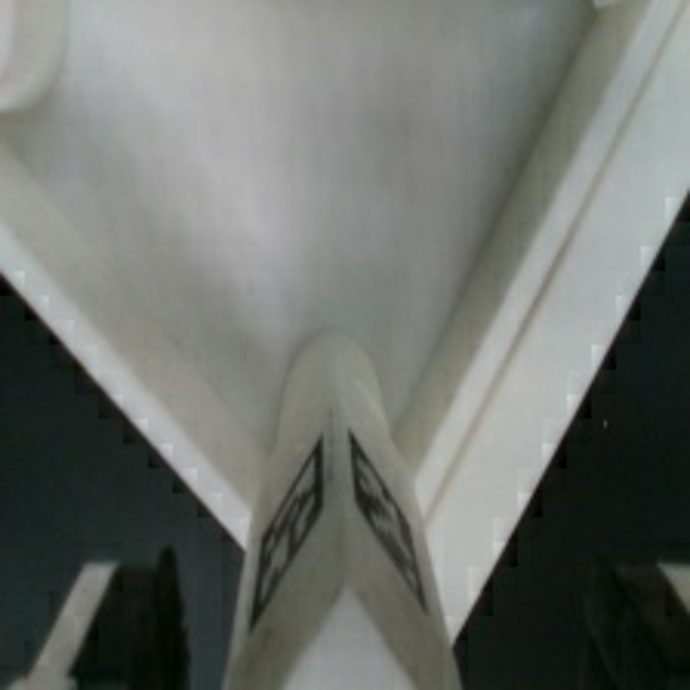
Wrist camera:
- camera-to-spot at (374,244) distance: 15.3 centimetres.
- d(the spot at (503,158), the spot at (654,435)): 8.1 centimetres.
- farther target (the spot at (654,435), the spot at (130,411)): The spot at (654,435).
